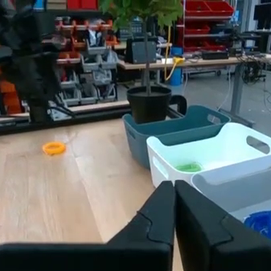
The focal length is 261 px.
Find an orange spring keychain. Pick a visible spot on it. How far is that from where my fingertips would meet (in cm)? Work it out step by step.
Where the fingertips would meet: at (171, 190), depth ≈ 10.9 cm
Orange spring keychain: at (54, 148), depth ≈ 59.5 cm
Forward = object depth - fingertip depth = 59.5 - 10.9 = 48.6 cm
Right of the fingertips ≈ -21.9 cm
Down from the fingertips ≈ -1.4 cm
Total distance = sqrt(forward^2 + right^2 + down^2) = sqrt(48.6^2 + (-21.9)^2 + (-1.4)^2) = 53.3 cm
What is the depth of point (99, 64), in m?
2.235
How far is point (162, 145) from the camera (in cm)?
45.5
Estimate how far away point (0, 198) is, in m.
0.427
